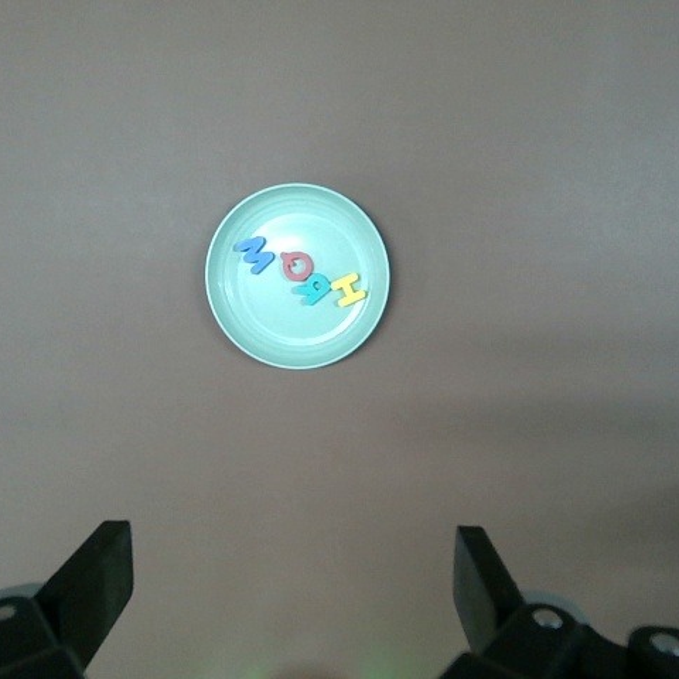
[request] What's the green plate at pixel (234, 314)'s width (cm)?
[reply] 20.0 centimetres.
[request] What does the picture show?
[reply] A pale green plate holding four colorful letter-shaped pieces sits on a plain surface, with two dark gripper fingers at the bottom edge.
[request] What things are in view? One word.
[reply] Tableware
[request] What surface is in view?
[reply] It is a plain, smooth grayish-brown surface.
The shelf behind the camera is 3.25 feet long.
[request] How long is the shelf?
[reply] The shelf is 3.25 feet long.
